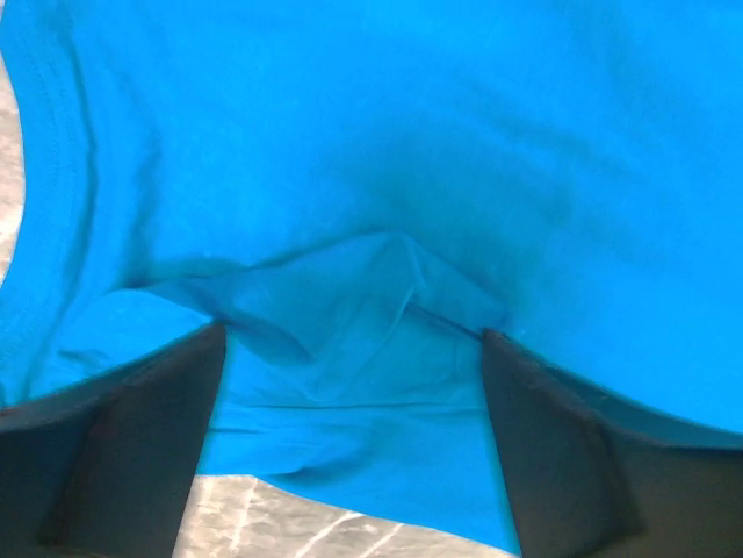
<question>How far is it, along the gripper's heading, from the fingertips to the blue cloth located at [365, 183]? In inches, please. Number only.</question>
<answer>3.5</answer>
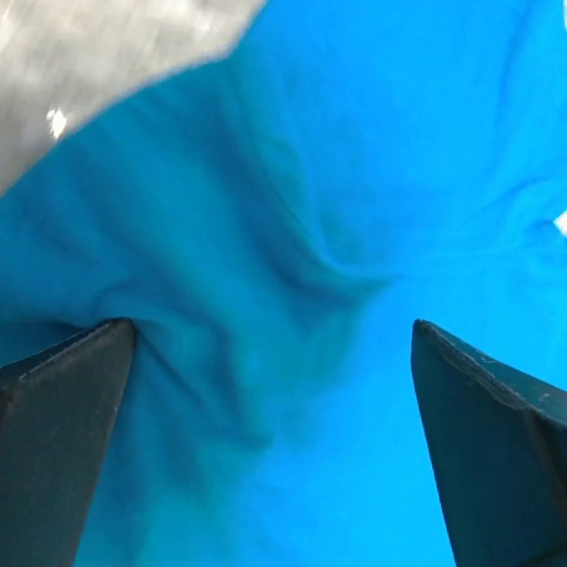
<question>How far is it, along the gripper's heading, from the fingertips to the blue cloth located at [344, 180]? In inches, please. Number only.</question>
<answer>2.3</answer>
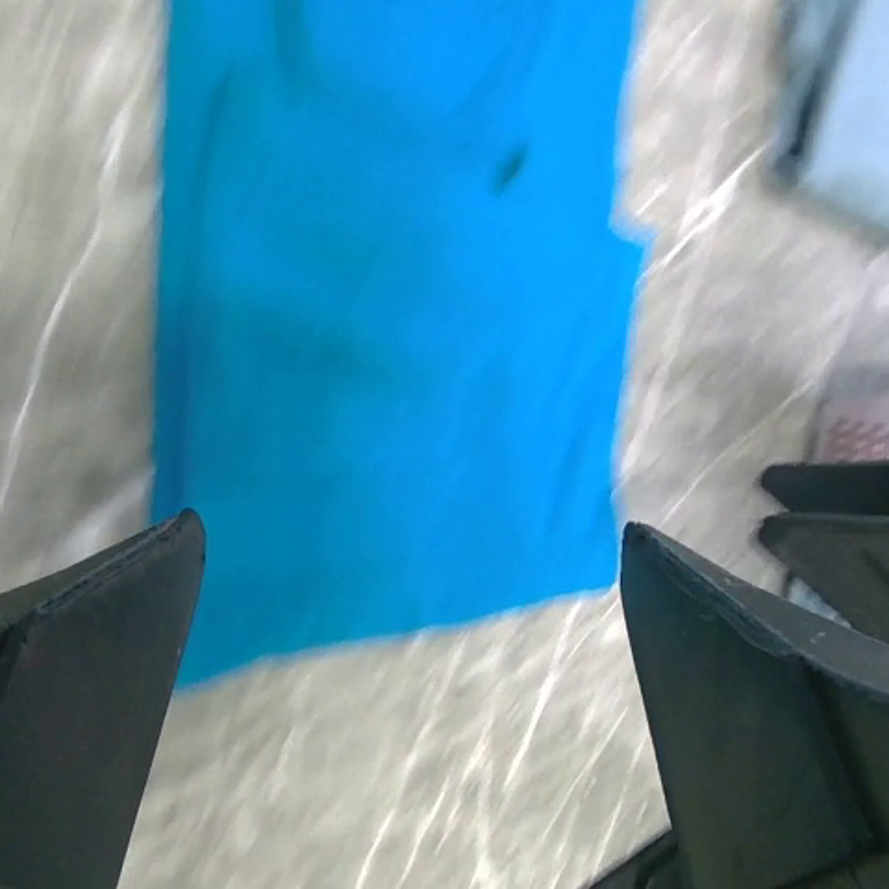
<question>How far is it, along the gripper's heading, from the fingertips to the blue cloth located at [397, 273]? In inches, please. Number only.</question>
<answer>5.1</answer>
